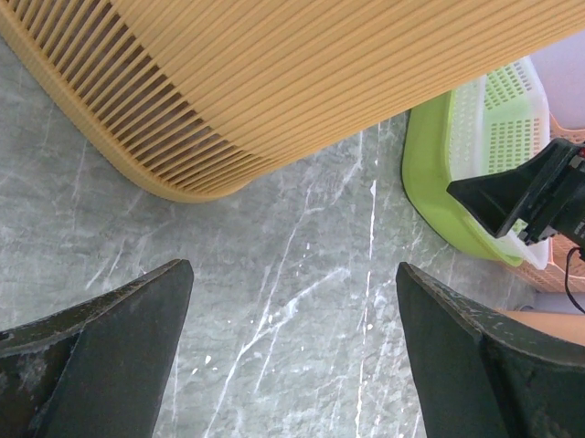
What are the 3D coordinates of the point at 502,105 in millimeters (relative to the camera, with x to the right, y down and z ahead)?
(386, -209, 706)

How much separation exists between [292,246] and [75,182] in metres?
0.193

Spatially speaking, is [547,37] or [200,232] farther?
[200,232]

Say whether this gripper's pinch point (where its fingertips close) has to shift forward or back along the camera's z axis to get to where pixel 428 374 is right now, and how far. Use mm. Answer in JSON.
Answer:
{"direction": "back", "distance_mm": 39}

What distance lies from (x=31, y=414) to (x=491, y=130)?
0.788m

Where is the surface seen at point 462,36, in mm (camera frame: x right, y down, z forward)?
(59, -64, 134)

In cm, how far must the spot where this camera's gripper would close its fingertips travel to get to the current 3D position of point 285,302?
22.6

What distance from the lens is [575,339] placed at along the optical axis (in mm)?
482

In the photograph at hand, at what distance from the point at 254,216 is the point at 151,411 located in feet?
0.815

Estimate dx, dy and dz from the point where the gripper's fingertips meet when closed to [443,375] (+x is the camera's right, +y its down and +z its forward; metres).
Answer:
(0.038, 0.021, -0.052)

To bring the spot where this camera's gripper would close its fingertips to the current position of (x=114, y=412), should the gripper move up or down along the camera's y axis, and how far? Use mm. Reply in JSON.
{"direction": "down", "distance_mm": 28}

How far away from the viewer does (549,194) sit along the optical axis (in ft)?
1.088

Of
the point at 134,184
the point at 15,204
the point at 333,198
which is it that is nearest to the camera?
the point at 15,204

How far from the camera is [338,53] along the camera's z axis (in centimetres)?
15.2

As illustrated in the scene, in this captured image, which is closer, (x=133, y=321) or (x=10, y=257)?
(x=133, y=321)

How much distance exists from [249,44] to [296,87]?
26 mm

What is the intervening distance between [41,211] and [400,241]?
395mm

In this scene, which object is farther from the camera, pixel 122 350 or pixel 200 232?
pixel 200 232

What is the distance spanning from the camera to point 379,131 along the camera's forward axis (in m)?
0.506

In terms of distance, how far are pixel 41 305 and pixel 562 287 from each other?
91.7 centimetres

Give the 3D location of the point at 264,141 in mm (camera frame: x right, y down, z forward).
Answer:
(-15, -42, 215)

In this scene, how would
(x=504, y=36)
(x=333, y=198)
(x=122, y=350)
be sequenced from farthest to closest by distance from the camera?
(x=333, y=198)
(x=504, y=36)
(x=122, y=350)

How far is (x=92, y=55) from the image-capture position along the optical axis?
21.2 cm

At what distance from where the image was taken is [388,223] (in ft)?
1.619

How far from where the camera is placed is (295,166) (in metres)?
0.398

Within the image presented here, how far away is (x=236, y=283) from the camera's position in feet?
1.099

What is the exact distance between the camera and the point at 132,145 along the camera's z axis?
0.844ft
